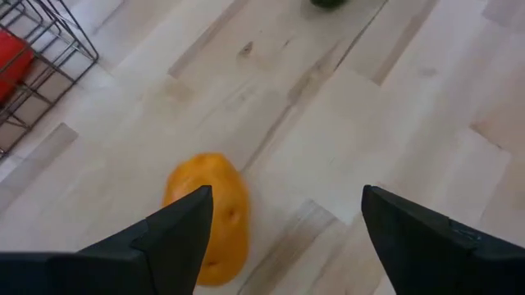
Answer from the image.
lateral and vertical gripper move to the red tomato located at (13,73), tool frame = Left 24.0 centimeters and up 3.9 centimeters.
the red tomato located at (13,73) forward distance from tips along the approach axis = 15.3 centimeters.
